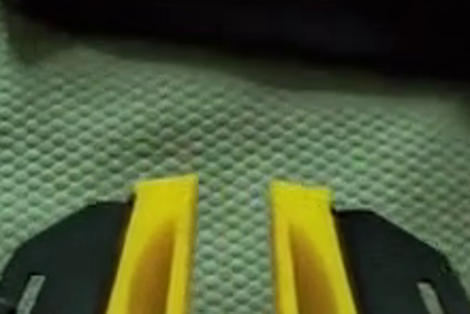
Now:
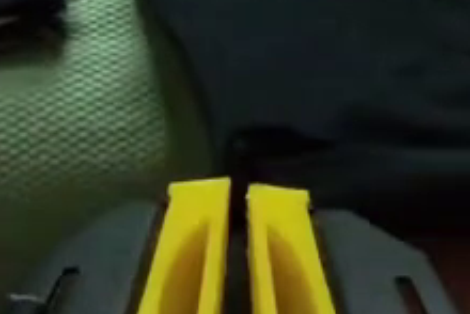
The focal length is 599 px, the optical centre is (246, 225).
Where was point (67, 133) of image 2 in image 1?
out of view
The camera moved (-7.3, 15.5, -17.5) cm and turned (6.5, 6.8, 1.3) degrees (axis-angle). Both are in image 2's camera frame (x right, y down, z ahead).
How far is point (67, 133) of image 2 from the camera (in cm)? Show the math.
Same point in image 1: out of view, so can't triangulate
Estimated depth ≈ 40.4 cm
